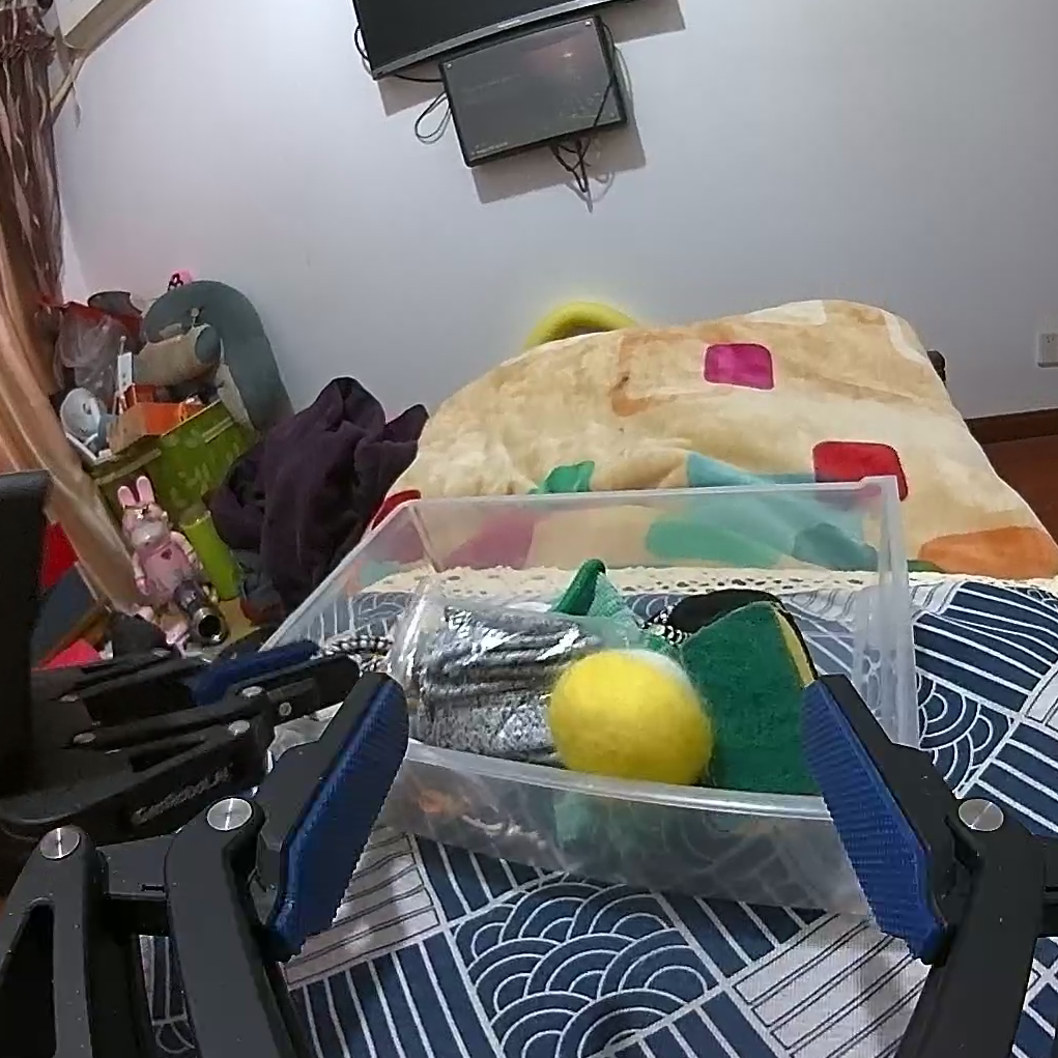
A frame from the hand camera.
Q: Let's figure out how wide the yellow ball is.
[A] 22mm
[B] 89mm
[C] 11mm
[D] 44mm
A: [D] 44mm
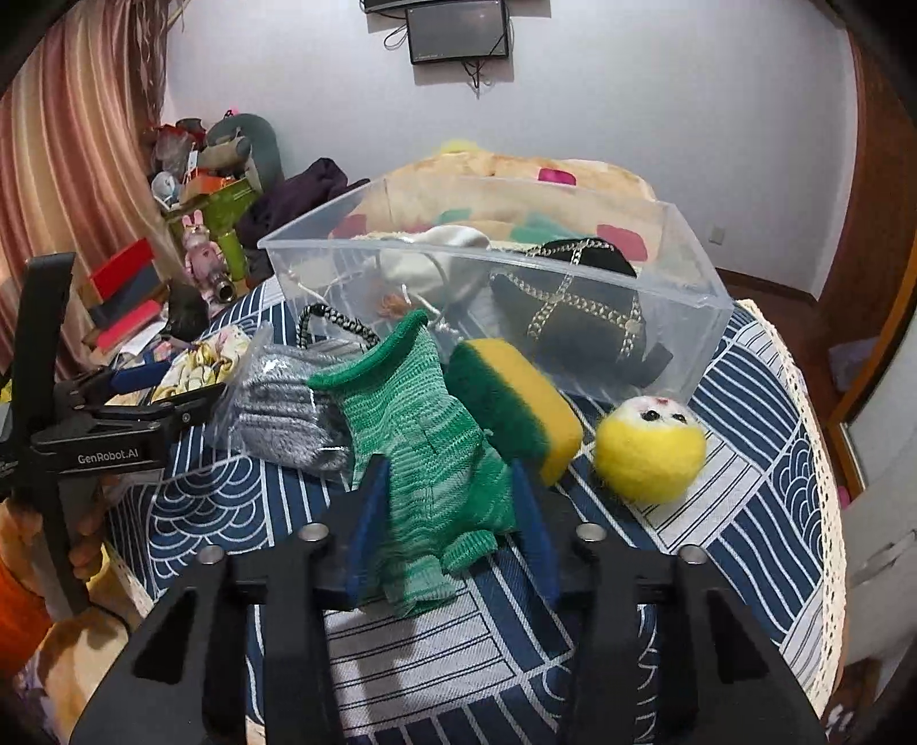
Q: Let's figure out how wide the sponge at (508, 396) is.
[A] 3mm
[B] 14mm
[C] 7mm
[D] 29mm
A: [D] 29mm
